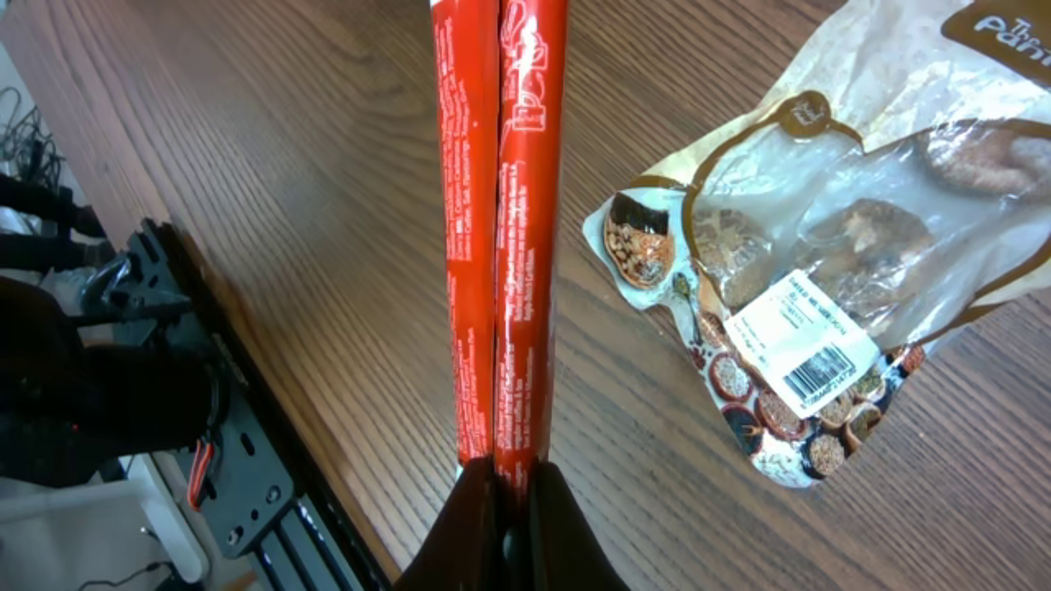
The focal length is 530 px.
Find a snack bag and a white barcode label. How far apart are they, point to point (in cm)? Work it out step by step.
Snack bag: at (830, 235), depth: about 21.7 cm
White barcode label: at (797, 337), depth: about 20.9 cm
Difference in the image plane: about 4.5 cm
Depth difference = 21.7 - 20.9 = 0.8 cm
Total distance = sqrt(difference in the image plane^2 + depth difference^2) = sqrt(4.5^2 + 0.8^2) = 4.6 cm
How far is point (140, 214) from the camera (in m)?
0.44
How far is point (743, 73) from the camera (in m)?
0.26
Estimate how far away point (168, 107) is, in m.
0.44
